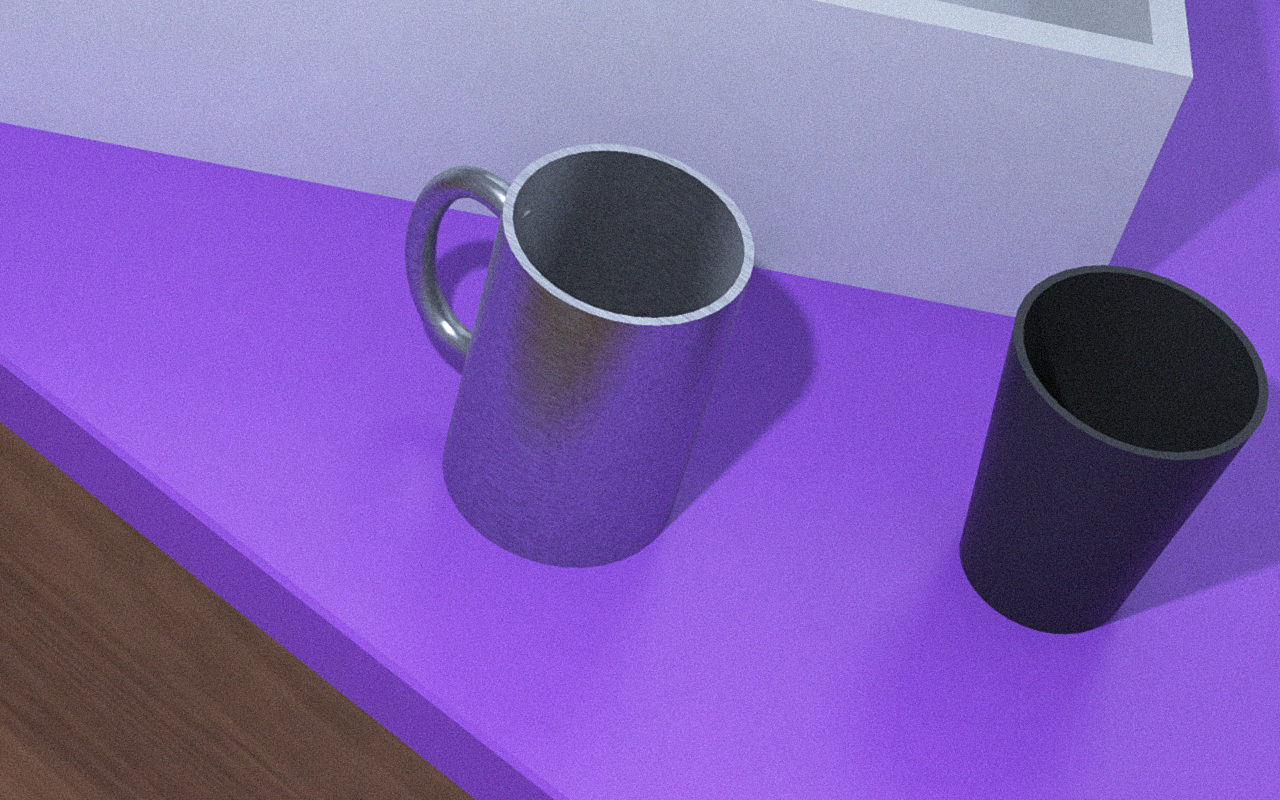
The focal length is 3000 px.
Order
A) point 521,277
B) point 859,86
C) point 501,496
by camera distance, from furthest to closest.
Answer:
point 859,86 > point 501,496 > point 521,277

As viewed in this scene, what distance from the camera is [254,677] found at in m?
1.85

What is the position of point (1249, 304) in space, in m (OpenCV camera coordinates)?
(0.223, -0.035, 1.096)

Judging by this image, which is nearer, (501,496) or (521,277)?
(521,277)

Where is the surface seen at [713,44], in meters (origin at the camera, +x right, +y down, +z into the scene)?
(0.024, -0.116, 0.983)

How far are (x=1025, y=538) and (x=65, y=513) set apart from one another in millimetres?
1089

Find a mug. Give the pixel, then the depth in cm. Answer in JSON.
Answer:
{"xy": [568, 372], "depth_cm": 88.0}

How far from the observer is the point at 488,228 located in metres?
1.04

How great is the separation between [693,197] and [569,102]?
0.10 meters

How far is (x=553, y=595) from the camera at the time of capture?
93.3 centimetres

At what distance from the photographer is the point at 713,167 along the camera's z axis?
102.1 cm

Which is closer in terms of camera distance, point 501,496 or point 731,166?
point 501,496

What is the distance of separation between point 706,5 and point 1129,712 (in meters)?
0.26

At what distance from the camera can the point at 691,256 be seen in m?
0.93

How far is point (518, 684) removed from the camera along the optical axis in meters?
0.91

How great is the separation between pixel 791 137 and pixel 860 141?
0.02 meters

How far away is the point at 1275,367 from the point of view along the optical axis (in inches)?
42.33

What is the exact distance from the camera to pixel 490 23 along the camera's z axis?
0.98 m
